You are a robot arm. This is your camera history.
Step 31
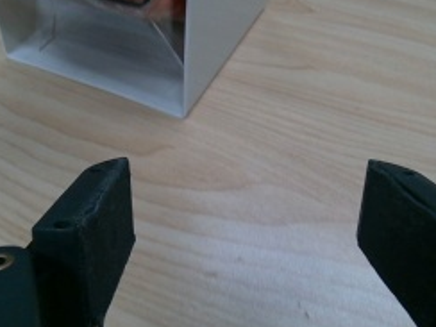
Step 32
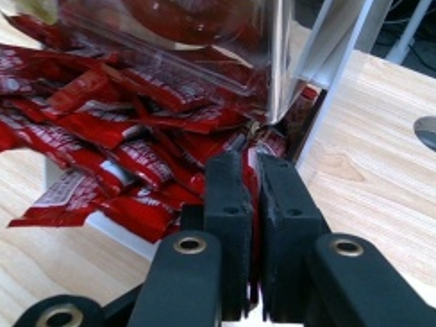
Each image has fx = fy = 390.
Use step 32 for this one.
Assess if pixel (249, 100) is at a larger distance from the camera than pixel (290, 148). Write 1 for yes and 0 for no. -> 0
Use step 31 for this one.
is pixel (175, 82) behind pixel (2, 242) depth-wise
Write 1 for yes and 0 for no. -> 1
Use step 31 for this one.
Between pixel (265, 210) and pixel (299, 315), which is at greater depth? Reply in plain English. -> The farther one is pixel (265, 210).
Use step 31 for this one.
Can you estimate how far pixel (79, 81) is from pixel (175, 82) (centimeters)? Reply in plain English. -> Roughly 6.1 cm.
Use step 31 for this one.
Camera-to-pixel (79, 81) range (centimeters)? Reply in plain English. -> Pixel (79, 81) sits about 24.3 cm away.
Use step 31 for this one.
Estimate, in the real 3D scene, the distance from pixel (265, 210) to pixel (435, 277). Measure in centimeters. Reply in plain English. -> Approximately 11.6 cm.
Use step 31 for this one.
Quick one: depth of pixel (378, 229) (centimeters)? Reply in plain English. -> Roughly 9.2 cm.
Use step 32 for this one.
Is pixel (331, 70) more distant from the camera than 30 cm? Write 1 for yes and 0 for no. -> 0
